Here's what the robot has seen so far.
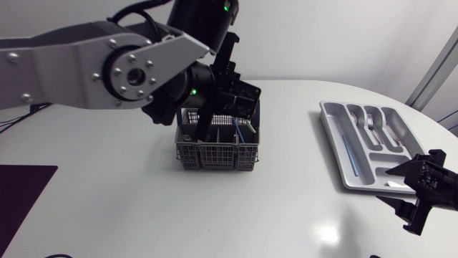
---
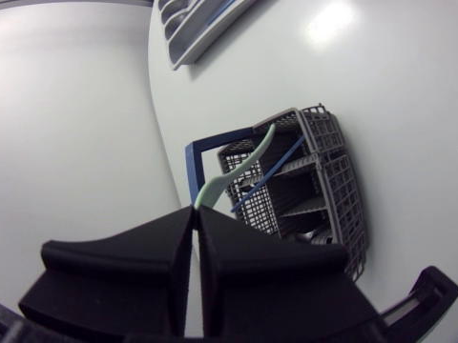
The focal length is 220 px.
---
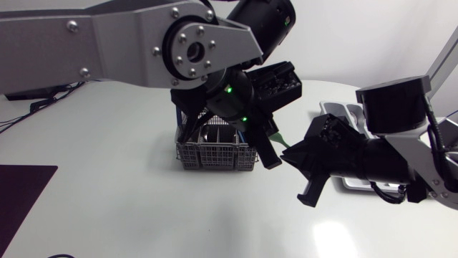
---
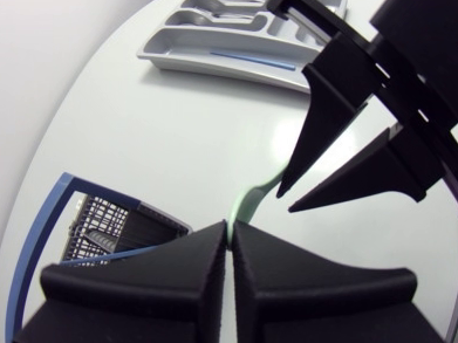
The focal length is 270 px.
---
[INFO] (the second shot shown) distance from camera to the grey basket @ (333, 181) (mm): 216
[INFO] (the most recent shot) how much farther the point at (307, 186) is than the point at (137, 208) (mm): 80
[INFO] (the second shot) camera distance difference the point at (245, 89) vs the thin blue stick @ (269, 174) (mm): 150
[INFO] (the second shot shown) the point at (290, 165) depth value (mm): 254
